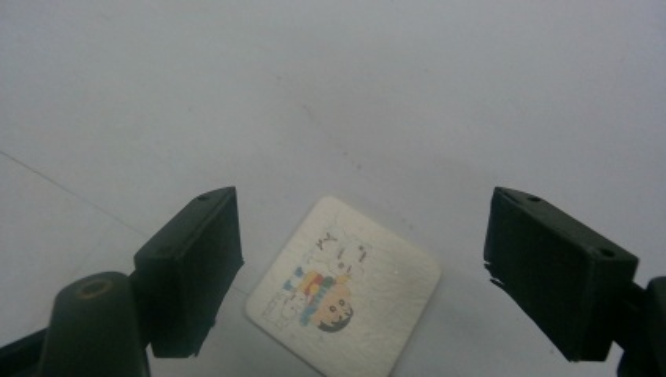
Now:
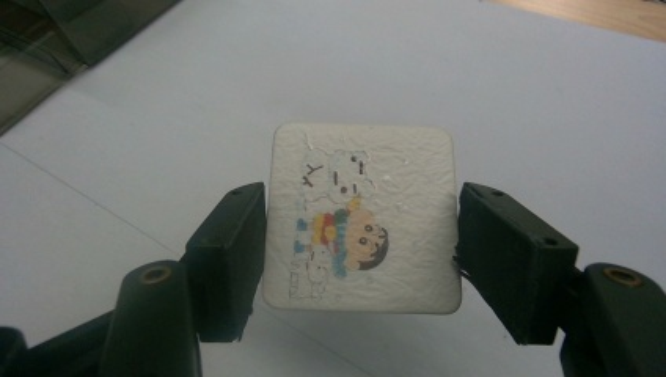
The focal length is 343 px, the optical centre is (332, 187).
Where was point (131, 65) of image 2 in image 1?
out of view
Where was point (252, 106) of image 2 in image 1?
[174, 17]
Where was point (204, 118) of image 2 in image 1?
[115, 32]
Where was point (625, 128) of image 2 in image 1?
[614, 42]
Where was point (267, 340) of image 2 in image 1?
hidden
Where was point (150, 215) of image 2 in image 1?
[47, 152]
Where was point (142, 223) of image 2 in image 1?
[38, 161]
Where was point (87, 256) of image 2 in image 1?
out of view
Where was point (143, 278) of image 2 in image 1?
on the gripper
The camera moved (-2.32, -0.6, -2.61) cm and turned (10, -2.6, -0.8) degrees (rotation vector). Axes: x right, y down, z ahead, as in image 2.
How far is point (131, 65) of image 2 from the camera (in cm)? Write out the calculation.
Match in image 1: out of view, so can't triangulate
Depth by eye ≈ 25.7 cm
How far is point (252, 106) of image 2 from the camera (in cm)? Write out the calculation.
Match in image 1: (174, 17)
Lens distortion: small
With the camera's turn undone = (174, 17) rotated by (-10, 2.6, 0.8) degrees = (204, 87)
Shift in x = 204 - 252 = -48 px
Pixels from centre = 204 - 332 = -128 px
Depth = (focal length · move right - pixels from centre · move ahead) / shift = (343 · (-2.32) - (-128) · (-2.61)) / (-48) = (-795.76 - 334.08) / (-48) = -1129.84 / (-48) = 23.5 cm
